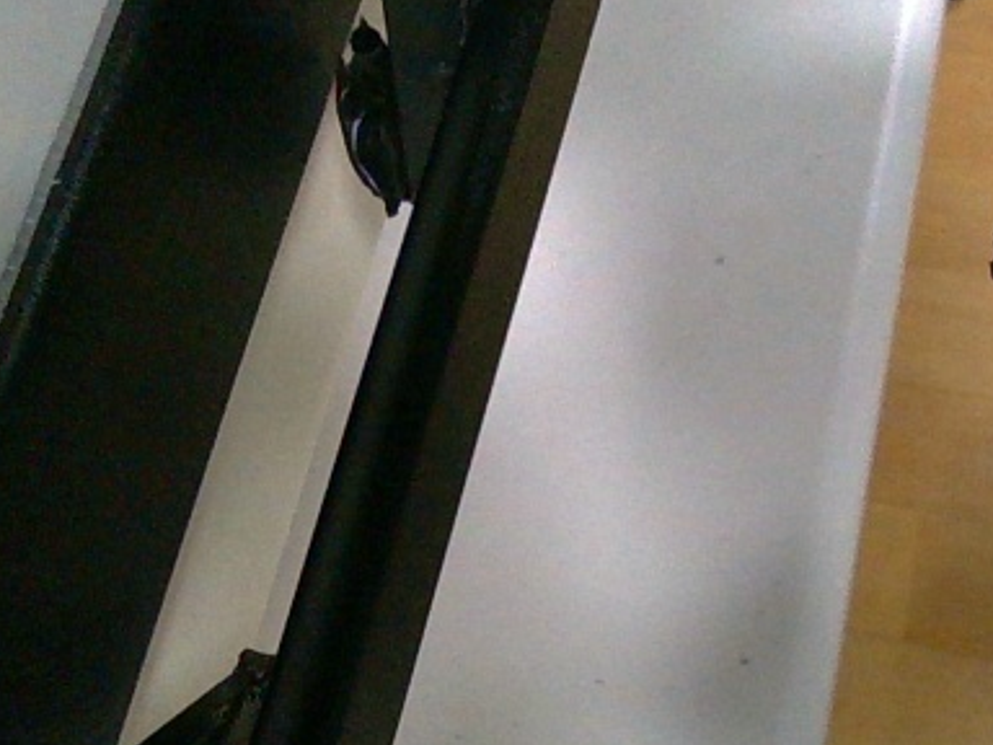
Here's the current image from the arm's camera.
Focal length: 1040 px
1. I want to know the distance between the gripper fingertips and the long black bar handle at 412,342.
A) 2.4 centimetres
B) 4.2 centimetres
B
